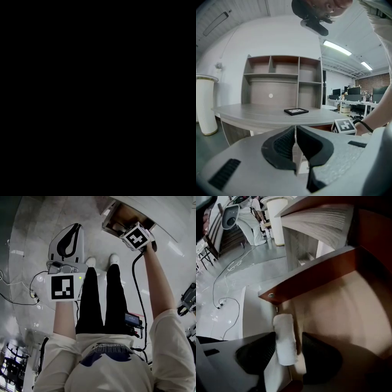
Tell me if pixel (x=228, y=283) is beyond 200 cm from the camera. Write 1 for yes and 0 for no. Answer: 0
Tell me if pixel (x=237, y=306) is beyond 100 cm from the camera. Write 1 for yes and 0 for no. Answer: 0
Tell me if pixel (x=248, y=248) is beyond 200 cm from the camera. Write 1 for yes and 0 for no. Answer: 0
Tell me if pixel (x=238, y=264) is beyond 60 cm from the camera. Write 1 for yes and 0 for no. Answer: 1
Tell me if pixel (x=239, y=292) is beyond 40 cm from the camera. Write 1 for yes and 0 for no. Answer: 1
